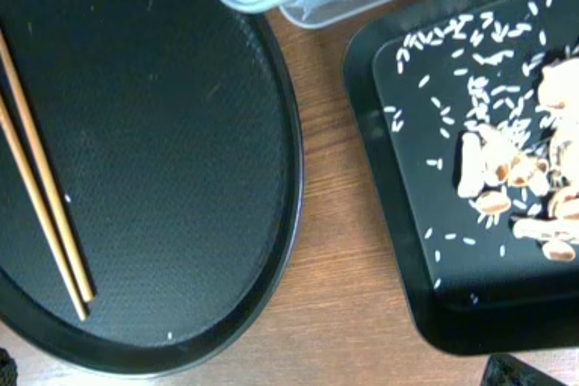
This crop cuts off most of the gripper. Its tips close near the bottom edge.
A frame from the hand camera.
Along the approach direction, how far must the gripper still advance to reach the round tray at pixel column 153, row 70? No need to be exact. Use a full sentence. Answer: The round tray at pixel column 153, row 70 lies ahead of the gripper tips, along the gripper axis, by 28 centimetres.
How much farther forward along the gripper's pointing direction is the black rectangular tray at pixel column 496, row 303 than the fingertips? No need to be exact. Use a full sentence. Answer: The along-axis distance from the fingertips to the black rectangular tray at pixel column 496, row 303 works out to 17 centimetres.
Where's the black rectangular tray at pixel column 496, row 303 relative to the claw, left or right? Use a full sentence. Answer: The side of the gripper that the black rectangular tray at pixel column 496, row 303 is on is the right.
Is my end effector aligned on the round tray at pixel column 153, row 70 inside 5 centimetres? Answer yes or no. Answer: No.
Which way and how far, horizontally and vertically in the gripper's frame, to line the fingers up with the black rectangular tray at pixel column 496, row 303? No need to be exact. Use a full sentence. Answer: In gripper coordinates, pointing the fingers straight at the black rectangular tray at pixel column 496, row 303 calls for a shift of 15 centimetres to the right and 11 centimetres down.
